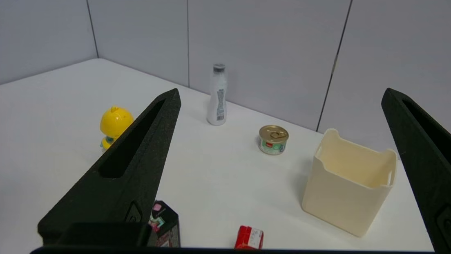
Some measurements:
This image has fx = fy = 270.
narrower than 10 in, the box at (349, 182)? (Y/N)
Y
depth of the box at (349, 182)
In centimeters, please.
39.0 cm
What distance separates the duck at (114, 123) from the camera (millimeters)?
439 mm
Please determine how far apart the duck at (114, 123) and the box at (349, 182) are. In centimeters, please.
38.6 cm
